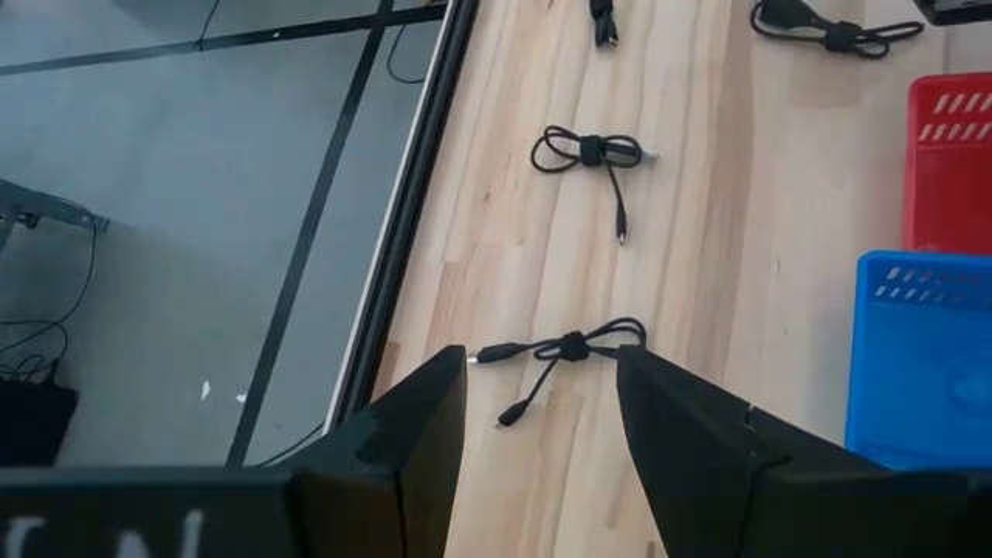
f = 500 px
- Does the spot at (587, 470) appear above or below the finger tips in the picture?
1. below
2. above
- 1
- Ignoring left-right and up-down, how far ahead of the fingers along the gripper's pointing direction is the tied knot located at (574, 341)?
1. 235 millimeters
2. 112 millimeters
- 1
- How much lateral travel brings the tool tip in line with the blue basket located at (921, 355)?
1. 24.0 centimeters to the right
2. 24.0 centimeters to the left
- 1
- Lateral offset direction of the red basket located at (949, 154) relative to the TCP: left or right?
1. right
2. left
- 1
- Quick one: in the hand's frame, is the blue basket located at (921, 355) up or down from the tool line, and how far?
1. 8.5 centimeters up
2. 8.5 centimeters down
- 2
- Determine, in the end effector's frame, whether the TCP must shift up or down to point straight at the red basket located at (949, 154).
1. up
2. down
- 1
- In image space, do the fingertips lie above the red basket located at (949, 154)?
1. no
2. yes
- 1
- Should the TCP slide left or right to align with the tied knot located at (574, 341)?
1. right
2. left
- 1
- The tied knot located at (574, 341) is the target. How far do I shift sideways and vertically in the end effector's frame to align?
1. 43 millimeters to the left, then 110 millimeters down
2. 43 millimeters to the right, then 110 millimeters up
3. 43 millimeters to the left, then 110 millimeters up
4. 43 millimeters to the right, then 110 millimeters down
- 4
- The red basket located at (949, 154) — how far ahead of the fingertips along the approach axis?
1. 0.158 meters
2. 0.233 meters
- 2
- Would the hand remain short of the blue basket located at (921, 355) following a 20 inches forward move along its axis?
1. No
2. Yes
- 1
